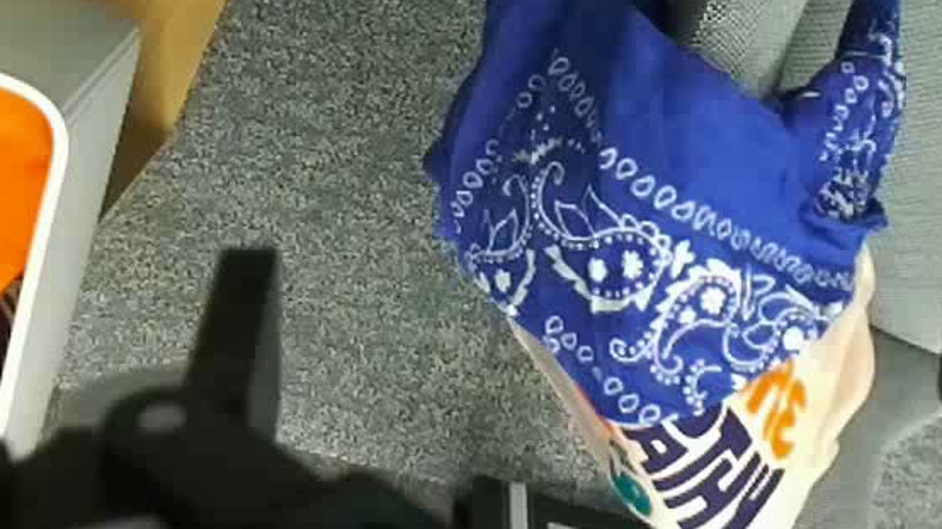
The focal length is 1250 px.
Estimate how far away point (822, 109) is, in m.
0.54
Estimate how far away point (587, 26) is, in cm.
55.1
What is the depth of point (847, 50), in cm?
59.1
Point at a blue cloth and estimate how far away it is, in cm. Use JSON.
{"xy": [660, 210], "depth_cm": 51.8}
